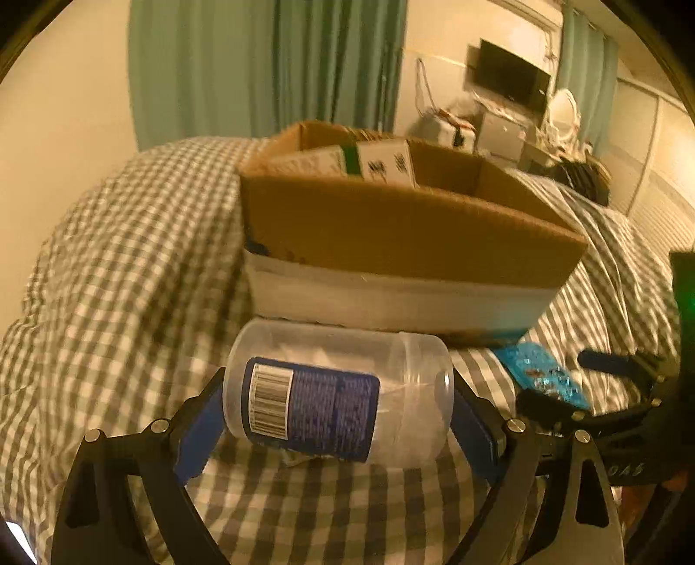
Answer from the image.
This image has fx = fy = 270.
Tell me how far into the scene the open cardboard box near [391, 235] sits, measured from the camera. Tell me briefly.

Somewhere near 114 millimetres.

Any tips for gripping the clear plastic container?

Grip gently, avoid crushing the sides

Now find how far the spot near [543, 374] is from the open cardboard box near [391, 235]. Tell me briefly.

Just about 163 millimetres.

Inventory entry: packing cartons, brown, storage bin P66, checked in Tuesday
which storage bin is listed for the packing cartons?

The packing cartons are listed in storage bin P66.

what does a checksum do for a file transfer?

It lets you check that the data arrived without being corrupted.

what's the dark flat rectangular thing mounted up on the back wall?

a TV or monitor screen

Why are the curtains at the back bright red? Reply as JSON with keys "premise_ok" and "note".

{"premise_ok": false, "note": "The curtains are green, not red."}

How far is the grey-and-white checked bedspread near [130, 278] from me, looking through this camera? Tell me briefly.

The grey-and-white checked bedspread near [130, 278] sits about 171 millimetres away.

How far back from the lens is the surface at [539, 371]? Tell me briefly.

I'd estimate 155 millimetres.

